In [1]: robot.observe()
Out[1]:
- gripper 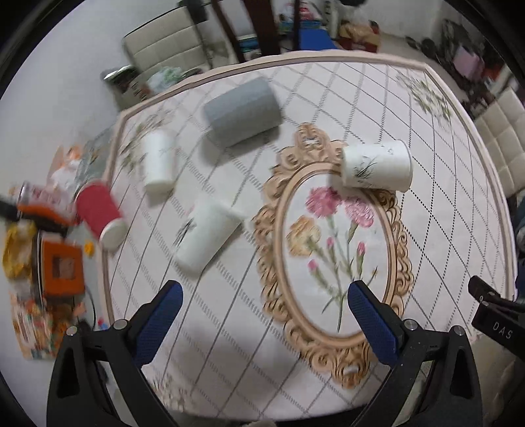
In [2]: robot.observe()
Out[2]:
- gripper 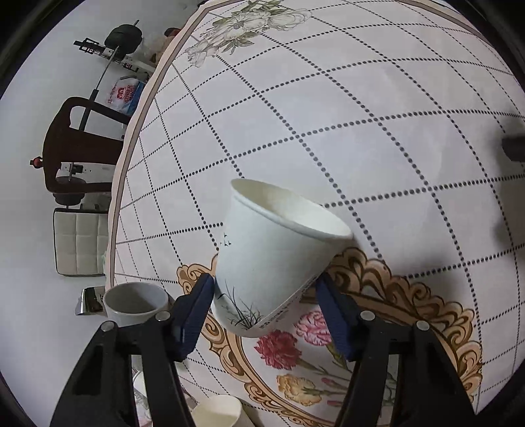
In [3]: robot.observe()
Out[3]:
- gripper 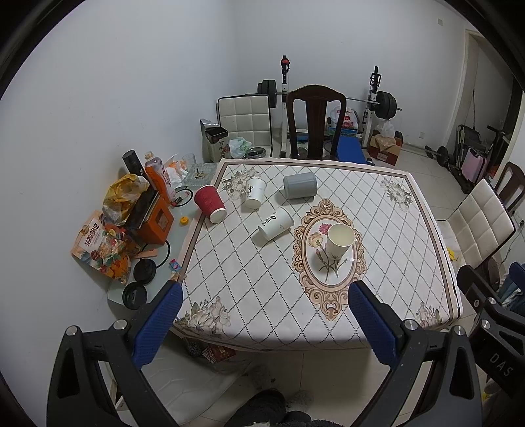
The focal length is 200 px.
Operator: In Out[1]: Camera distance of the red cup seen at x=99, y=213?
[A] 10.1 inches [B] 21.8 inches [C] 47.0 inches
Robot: [A] 10.1 inches
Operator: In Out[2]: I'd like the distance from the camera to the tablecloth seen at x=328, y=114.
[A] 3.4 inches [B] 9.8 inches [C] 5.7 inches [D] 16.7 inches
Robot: [C] 5.7 inches
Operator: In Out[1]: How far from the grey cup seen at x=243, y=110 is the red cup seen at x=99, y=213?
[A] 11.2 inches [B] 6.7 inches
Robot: [A] 11.2 inches
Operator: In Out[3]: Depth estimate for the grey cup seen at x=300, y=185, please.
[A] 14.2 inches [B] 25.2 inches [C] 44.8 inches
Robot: [B] 25.2 inches
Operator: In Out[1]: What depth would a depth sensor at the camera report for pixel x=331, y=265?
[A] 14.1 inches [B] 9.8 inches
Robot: [B] 9.8 inches
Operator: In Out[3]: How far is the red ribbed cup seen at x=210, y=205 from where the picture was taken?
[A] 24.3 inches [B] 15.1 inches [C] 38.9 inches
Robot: [A] 24.3 inches
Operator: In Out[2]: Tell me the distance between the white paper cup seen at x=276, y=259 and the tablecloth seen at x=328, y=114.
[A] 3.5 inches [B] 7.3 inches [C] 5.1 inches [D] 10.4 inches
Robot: [C] 5.1 inches
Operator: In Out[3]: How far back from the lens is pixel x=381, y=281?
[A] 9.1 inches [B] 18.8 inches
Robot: [B] 18.8 inches
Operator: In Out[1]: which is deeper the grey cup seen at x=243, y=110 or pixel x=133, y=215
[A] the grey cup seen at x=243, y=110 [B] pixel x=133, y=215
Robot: [B] pixel x=133, y=215
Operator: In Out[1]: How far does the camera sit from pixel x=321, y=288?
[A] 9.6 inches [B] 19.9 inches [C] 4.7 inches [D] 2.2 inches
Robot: [A] 9.6 inches
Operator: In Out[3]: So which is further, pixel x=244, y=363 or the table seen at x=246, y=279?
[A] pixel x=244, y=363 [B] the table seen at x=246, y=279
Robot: [A] pixel x=244, y=363
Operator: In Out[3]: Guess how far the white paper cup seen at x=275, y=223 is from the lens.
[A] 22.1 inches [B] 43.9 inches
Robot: [A] 22.1 inches
